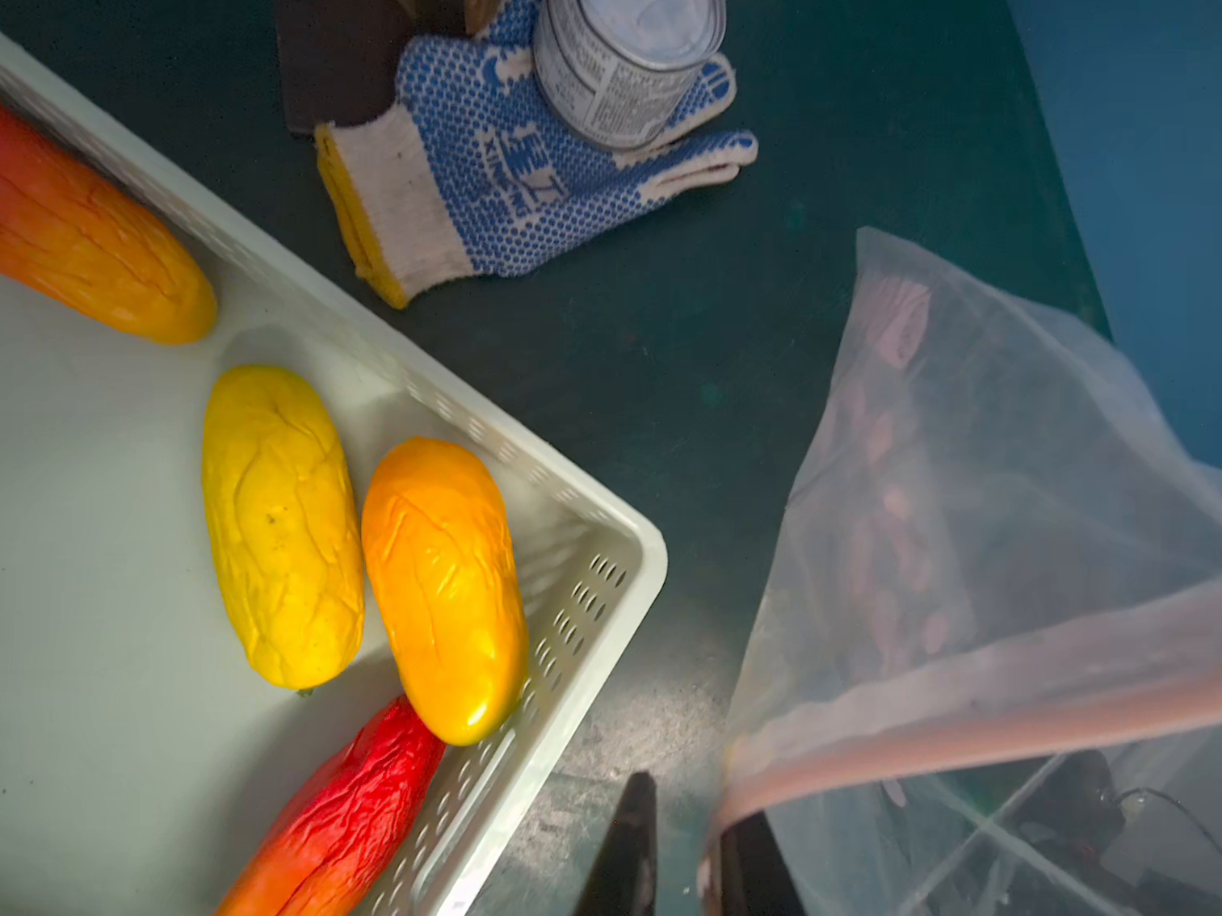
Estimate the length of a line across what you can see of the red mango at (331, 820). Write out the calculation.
Physical size ≈ 4.1 cm
Edge pixels: (298, 797), (388, 861)
Size in pixels = √((388 - 298)² + (861 - 797)²) = 110 px
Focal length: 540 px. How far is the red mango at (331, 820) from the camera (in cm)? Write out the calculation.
Distance from the camera = focal length · physical size / size in pixels = 540 · 4.1 / 110 = 20.1 cm
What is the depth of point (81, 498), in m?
0.21
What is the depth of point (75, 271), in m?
0.19
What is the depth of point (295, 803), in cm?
21.7
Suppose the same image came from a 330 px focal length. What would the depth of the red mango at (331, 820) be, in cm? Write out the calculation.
Distance from the camera = focal length · physical size / size in pixels = 330 · 4.1 / 110 = 12.3 cm
